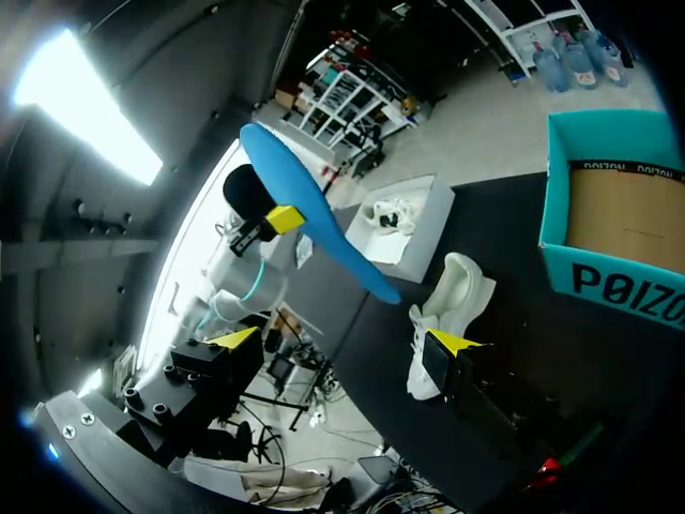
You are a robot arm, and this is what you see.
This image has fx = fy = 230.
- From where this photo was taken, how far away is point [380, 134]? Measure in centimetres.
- It's roughly 386.2 cm from the lens.
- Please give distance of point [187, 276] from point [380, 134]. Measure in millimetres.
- It comes to 4890 mm.
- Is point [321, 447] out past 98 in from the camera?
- no
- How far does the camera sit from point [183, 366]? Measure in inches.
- Its depth is about 2.5 in.
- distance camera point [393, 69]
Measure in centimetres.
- Depth: 265.0 cm.
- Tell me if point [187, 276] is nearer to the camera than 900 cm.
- yes
